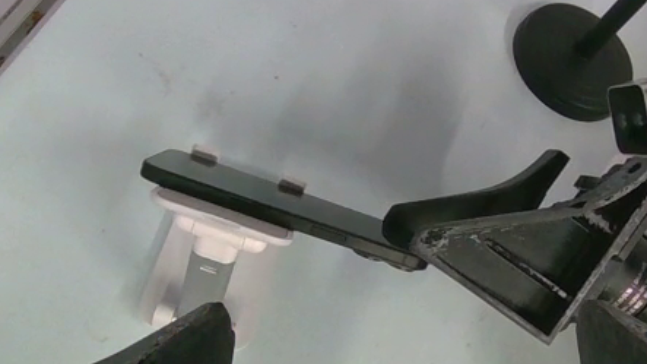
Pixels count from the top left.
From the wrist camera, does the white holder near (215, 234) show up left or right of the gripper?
left

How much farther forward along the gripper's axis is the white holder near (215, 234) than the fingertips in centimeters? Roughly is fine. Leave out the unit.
11

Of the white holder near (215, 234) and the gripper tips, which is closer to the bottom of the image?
the gripper tips

